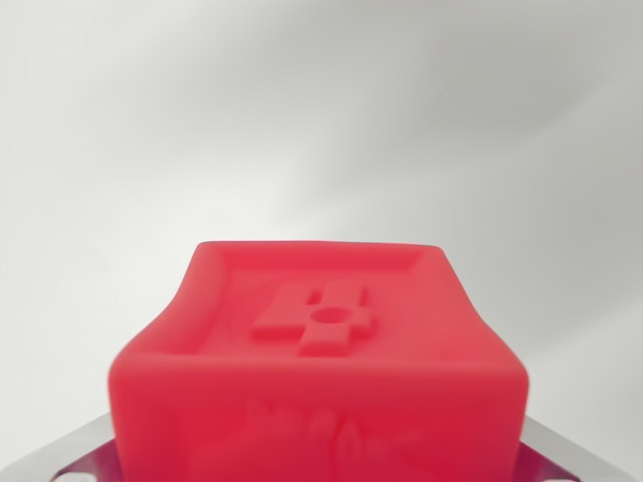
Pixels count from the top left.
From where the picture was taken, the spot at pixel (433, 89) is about 23 cm away.
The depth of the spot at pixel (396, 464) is 7 cm.
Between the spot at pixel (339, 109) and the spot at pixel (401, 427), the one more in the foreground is the spot at pixel (401, 427).
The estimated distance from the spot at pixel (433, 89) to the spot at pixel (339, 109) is 4 cm.
